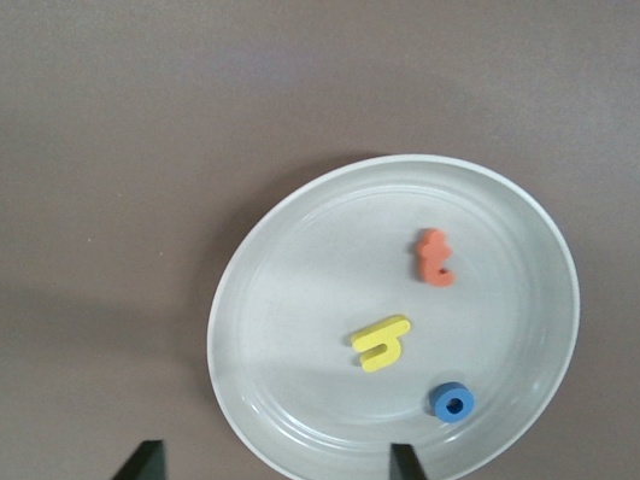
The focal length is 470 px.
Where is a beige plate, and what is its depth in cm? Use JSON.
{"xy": [274, 399], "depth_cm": 26.9}
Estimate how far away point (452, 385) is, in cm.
27.9
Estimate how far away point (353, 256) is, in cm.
24.6
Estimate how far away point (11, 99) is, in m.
0.21
